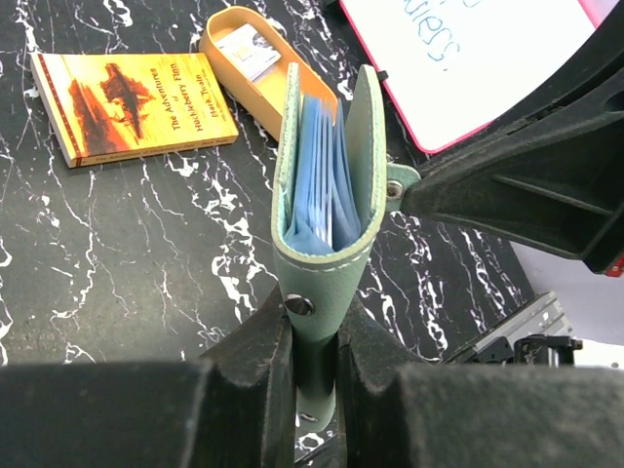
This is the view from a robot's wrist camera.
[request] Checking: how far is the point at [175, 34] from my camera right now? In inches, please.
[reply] 20.1
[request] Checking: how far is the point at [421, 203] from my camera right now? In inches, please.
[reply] 6.5
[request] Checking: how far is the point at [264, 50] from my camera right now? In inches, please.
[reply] 21.3
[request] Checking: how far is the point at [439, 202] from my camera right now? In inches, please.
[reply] 6.5
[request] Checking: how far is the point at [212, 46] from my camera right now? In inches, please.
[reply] 18.9
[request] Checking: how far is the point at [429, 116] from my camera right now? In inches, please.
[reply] 25.2
